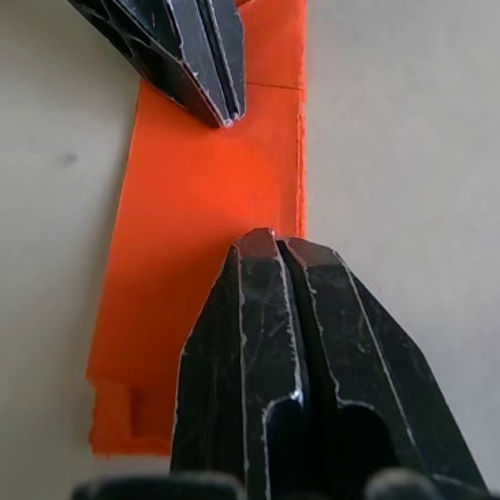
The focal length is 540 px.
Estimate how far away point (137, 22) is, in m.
0.103
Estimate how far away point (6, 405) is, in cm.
9.0
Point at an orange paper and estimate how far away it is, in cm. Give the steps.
Pixel: (201, 183)
Edges: (129, 163), (304, 196)
Size in the image = √((304 − 129)² + (196 − 163)²) = 178 px
Real size ≈ 3.7 cm
Distance = focal length × real size / size in the image = 540 × 3.7 / 178 = 11.2 cm
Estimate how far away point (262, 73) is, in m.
0.122
